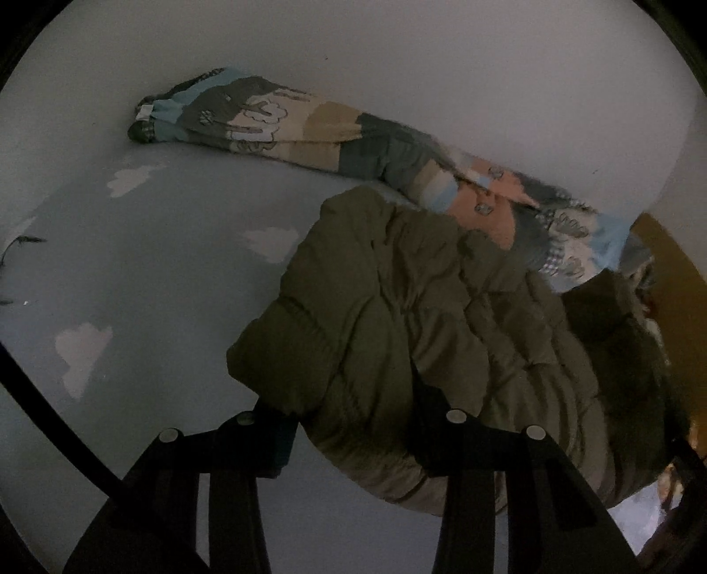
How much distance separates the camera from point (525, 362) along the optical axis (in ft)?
0.55

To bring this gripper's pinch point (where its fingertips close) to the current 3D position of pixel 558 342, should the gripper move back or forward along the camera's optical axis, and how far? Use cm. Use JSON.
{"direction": "forward", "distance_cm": 5.1}

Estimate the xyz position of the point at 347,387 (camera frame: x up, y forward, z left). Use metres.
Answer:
(-0.035, 0.098, 0.002)

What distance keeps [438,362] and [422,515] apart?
0.566 feet

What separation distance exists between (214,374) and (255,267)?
6.06 inches

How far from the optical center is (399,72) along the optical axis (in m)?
0.72

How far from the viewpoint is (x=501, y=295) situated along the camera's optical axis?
204 millimetres

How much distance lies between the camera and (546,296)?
0.679ft

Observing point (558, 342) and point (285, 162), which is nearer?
point (558, 342)

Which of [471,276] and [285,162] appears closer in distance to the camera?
[471,276]

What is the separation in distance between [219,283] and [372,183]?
0.45m

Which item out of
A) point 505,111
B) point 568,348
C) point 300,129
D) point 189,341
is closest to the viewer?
point 568,348

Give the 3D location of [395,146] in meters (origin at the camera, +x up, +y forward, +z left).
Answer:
(0.329, 0.534, -0.096)

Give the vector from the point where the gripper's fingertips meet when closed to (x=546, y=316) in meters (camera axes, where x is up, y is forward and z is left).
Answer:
(0.015, 0.067, -0.174)

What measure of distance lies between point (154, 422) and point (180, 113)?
0.68 metres

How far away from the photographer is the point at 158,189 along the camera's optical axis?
396mm

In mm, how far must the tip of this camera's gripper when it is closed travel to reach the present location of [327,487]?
148

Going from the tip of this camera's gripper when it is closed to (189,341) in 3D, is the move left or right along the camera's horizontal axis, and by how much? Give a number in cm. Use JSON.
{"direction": "left", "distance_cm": 16.9}

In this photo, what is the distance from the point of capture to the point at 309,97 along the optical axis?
2.151ft

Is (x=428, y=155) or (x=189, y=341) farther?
(x=428, y=155)

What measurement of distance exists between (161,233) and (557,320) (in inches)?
19.98

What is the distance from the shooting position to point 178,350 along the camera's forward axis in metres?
0.24

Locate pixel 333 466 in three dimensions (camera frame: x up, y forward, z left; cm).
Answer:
(-15.2, 20.7, 1.6)

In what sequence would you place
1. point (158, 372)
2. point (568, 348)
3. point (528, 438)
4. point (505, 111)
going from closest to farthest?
point (528, 438), point (568, 348), point (158, 372), point (505, 111)

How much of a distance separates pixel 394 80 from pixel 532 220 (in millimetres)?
681

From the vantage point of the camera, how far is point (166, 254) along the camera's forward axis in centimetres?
30.7

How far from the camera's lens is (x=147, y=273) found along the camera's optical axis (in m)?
0.28
